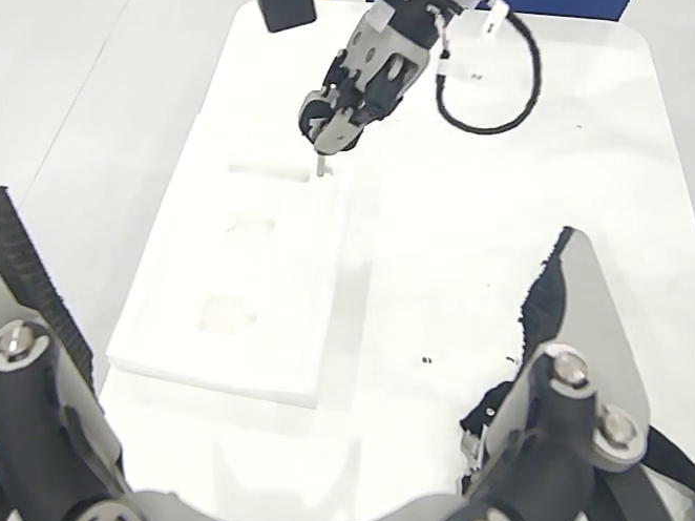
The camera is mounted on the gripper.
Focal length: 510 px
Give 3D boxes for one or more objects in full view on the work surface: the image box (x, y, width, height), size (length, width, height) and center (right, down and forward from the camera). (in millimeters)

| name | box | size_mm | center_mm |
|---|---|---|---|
| white foam tray | [107, 133, 238, 274] | [279, 197, 38] | [-108, -5, 527] |

